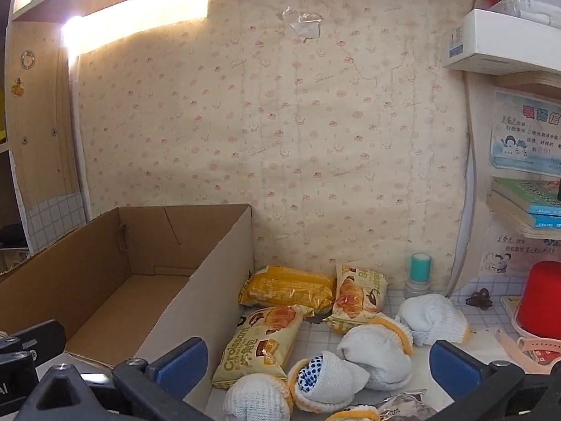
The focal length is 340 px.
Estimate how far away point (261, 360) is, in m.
0.290
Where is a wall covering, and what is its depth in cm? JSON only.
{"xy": [341, 134], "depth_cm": 38.9}
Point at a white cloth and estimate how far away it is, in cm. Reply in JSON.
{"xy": [432, 316], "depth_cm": 34.3}
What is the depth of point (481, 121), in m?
0.343
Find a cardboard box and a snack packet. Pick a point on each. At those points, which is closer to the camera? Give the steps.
Cardboard box: pixel (142, 279), depth ≈ 48.6 cm
Snack packet: pixel (361, 289), depth ≈ 38.9 cm
Compare the depths: 38.9 < 48.6
Closer to the camera: snack packet
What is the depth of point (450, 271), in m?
0.454
